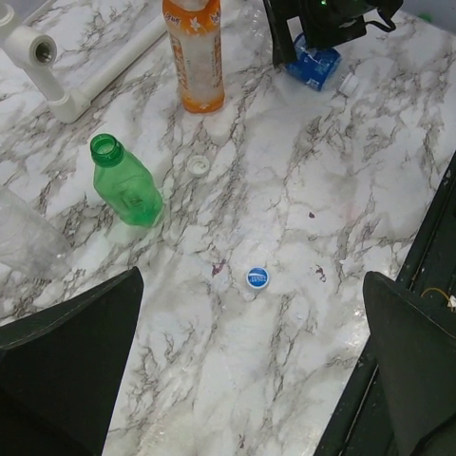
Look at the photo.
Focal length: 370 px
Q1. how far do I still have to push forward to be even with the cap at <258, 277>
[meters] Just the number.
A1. 0.176

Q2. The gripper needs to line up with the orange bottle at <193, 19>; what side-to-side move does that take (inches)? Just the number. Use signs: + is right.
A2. -3.0

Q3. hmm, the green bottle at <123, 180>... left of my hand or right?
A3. left

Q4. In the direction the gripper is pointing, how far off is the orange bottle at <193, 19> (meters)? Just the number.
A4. 0.364

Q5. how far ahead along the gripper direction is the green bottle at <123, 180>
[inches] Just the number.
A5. 8.4

